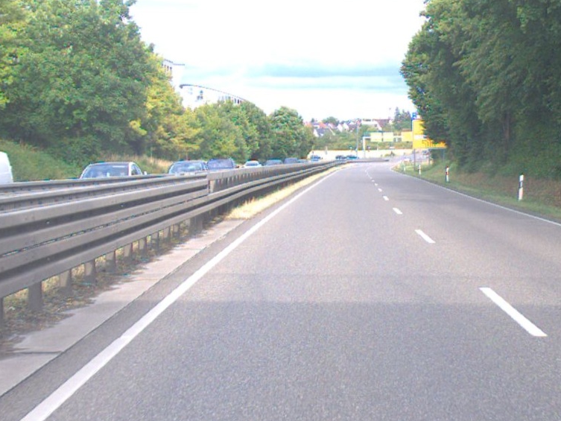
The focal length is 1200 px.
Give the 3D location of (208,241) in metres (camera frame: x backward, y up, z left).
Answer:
(-22.16, -0.54, 1.31)

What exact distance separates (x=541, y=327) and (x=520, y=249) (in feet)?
31.1

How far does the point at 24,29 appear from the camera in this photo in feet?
254

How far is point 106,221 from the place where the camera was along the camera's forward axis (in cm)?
1365

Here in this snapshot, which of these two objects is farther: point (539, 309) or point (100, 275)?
point (100, 275)

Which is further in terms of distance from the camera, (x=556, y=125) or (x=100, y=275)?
(x=556, y=125)

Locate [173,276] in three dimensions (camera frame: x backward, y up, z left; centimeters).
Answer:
(-1579, -80, 138)

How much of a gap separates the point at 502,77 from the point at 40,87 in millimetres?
30071

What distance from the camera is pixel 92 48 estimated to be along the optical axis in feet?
248

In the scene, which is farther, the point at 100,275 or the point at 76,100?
the point at 76,100

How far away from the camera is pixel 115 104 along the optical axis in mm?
74172

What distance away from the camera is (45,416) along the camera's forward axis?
23.9ft

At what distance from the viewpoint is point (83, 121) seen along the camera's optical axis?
76.5 m

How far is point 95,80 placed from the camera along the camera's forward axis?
240 ft

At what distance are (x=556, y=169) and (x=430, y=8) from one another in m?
20.7

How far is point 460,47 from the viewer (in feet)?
243

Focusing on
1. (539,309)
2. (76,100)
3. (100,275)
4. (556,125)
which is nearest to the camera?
(539,309)

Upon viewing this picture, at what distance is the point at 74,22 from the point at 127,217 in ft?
204

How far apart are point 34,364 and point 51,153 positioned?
6796 cm

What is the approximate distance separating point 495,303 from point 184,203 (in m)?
9.15

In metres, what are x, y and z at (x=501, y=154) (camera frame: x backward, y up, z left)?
(-78.29, 3.48, -14.53)

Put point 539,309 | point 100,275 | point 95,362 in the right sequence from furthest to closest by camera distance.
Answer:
point 100,275 → point 539,309 → point 95,362

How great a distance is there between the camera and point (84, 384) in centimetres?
836
